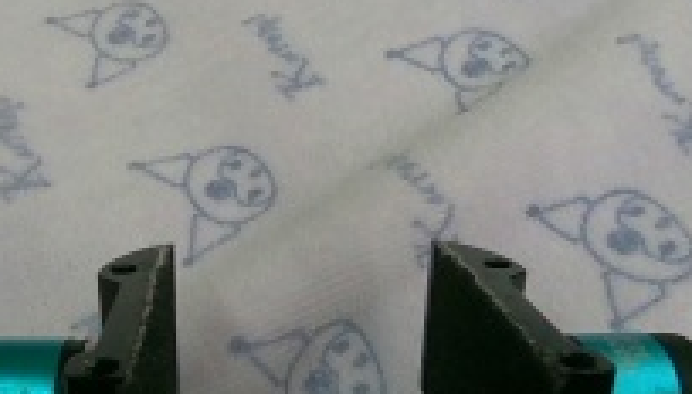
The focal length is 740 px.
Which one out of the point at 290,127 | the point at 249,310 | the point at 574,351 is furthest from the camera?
the point at 290,127

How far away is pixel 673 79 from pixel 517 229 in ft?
0.168

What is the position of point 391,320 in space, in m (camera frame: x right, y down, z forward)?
(0.008, 0.023, 0.137)

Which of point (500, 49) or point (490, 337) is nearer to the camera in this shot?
point (490, 337)

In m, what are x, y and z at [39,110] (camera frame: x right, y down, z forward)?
(-0.070, -0.020, 0.162)

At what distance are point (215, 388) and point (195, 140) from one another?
0.057 meters

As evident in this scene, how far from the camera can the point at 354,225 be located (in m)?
0.146

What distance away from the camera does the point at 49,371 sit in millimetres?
75

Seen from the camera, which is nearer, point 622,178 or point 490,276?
point 490,276

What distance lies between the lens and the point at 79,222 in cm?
14.5

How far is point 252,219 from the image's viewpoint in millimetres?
147

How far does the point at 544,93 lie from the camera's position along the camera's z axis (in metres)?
0.168

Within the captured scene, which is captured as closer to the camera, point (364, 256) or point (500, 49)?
point (364, 256)

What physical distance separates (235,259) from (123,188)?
31mm

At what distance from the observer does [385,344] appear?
13.5 centimetres

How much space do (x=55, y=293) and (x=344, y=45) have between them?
0.283ft

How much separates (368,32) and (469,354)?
0.345 ft

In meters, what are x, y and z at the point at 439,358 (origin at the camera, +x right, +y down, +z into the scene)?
(0.012, 0.021, 0.099)

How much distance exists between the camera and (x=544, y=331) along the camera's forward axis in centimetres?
8.1

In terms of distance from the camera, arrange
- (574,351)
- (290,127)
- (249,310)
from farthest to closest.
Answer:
(290,127), (249,310), (574,351)

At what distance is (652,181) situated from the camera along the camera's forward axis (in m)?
0.155

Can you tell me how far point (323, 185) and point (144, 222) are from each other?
0.122 ft

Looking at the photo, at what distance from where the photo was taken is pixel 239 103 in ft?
0.542
